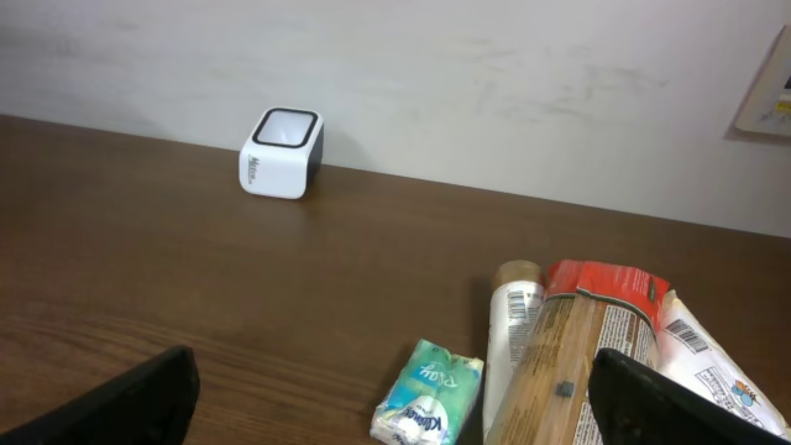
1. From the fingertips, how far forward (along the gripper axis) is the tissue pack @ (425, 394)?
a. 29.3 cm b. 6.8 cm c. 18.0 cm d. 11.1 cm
d
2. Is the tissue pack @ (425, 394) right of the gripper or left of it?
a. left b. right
b
